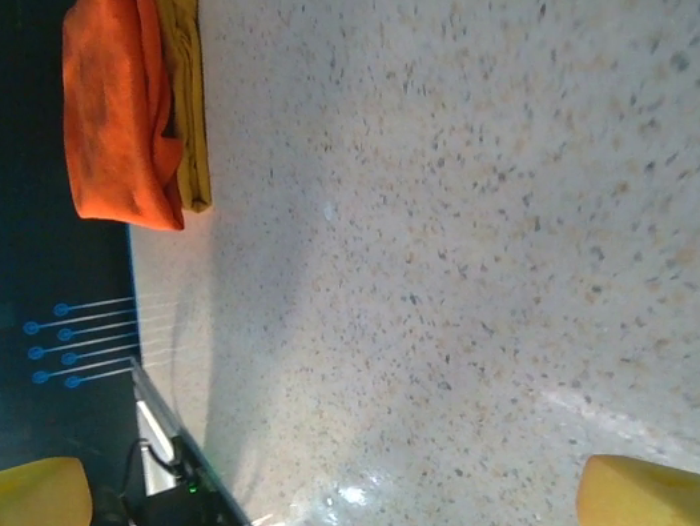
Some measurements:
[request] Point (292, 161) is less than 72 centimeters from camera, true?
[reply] yep
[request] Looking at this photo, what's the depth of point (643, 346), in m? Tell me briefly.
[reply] In camera coordinates, point (643, 346) has a depth of 0.147 meters.
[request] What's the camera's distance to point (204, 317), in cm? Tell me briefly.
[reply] The camera sees point (204, 317) at a depth of 45.5 centimeters.
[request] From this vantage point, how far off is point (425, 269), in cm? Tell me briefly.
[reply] Point (425, 269) lies at roughly 21.6 centimeters from the camera.
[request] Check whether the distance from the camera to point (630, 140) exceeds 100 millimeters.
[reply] yep
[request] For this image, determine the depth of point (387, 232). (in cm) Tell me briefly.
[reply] In camera coordinates, point (387, 232) has a depth of 23.2 centimeters.
